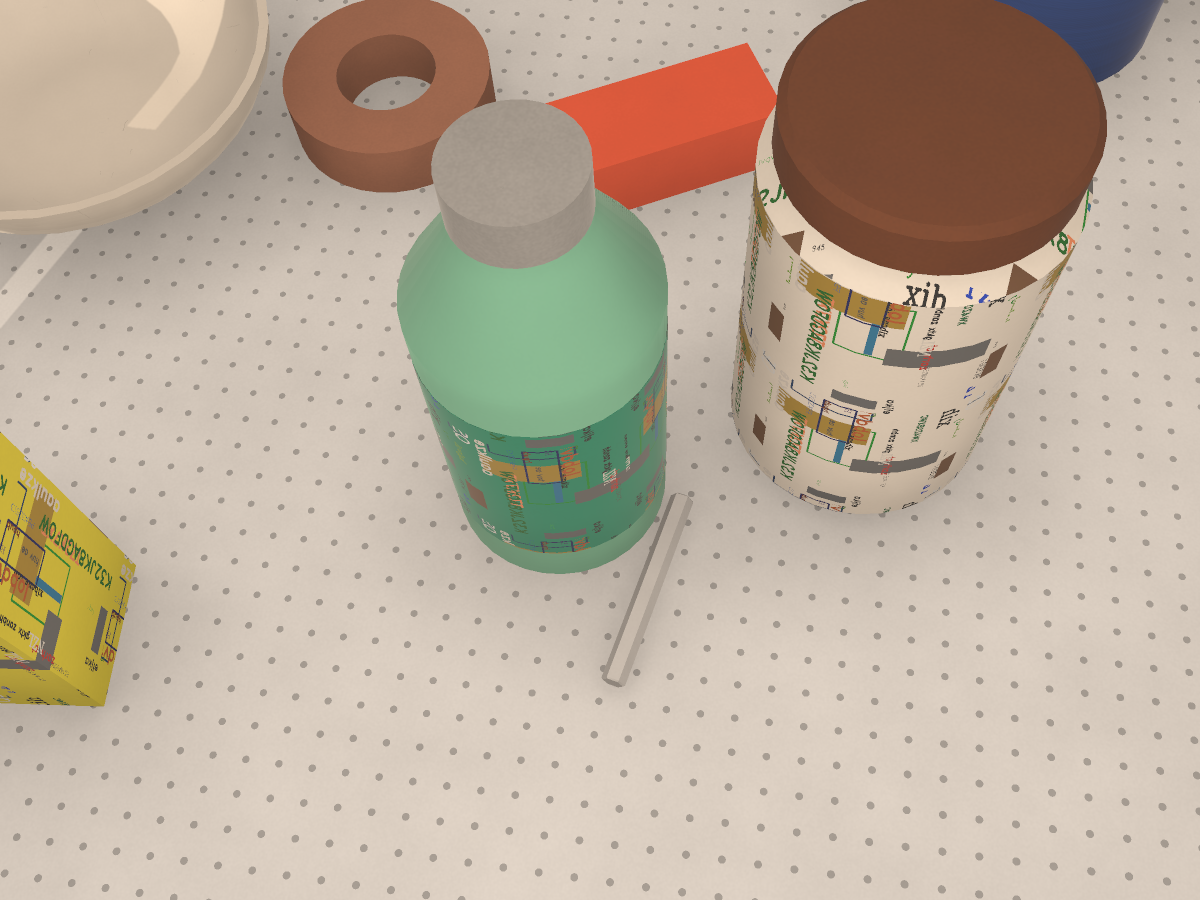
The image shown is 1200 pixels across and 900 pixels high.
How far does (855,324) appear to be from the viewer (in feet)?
0.849

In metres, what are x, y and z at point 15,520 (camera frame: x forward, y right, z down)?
(0.281, -0.132, 0.016)

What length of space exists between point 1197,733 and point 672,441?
15.5cm

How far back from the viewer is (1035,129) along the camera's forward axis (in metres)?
0.241

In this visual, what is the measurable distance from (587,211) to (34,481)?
0.149 meters

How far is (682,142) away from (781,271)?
123 mm

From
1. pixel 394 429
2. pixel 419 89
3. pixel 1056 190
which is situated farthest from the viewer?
pixel 419 89

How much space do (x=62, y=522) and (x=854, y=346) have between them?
0.192 meters

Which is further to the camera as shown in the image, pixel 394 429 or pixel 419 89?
pixel 419 89

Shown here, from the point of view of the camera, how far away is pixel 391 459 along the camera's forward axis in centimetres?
35.7

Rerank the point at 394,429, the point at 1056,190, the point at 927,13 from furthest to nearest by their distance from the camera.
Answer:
the point at 394,429
the point at 927,13
the point at 1056,190

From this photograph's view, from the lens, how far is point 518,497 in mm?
296

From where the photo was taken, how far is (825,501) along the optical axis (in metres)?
0.334

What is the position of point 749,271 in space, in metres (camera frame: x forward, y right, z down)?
(0.288, 0.035, -0.041)

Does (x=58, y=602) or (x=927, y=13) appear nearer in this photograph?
(x=927, y=13)

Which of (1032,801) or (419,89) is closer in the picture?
(1032,801)

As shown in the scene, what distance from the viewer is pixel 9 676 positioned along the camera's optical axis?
0.998ft

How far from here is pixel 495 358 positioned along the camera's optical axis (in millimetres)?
250

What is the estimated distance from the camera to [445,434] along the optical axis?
0.944 feet

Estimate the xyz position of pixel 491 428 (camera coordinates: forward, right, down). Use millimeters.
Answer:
(266, -23, -5)

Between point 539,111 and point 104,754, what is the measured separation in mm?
203

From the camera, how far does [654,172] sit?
382mm

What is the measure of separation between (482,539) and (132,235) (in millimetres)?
159
